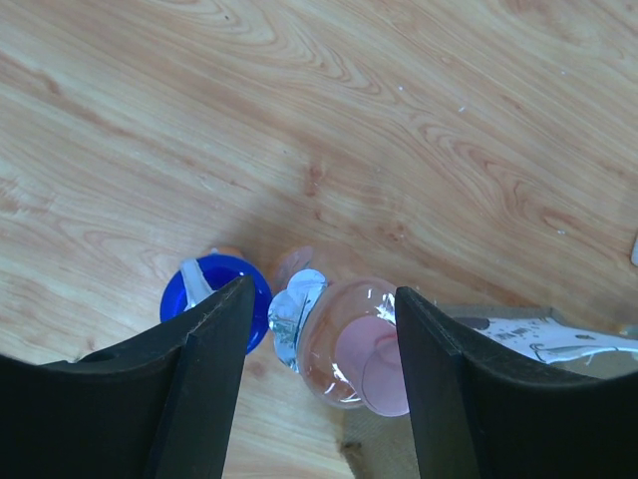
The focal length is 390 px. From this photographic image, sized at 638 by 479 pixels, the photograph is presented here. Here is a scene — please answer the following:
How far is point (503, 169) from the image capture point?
38.1 centimetres

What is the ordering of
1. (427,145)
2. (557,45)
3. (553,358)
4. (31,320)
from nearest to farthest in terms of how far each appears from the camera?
1. (553,358)
2. (31,320)
3. (427,145)
4. (557,45)

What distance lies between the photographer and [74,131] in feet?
0.96

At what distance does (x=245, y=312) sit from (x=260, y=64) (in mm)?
257

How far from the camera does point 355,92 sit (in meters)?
0.34

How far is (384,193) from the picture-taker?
35.3 centimetres

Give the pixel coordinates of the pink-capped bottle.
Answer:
(364, 349)

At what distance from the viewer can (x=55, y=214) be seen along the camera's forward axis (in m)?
0.29

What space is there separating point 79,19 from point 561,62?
441mm

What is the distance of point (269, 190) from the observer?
32.8 cm

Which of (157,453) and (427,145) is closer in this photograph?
(157,453)

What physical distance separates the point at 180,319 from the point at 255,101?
0.864 feet

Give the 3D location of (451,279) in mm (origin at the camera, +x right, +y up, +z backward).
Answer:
(120, -35, -370)

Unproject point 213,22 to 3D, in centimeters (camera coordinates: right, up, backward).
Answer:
(-9.1, 18.0, -31.5)

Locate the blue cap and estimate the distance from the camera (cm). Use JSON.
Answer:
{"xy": [225, 267], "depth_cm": 20.3}

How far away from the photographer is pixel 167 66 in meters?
0.31

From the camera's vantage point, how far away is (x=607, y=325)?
0.41 metres

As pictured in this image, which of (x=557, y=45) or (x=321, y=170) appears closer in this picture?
(x=321, y=170)

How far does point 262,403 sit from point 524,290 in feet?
0.91
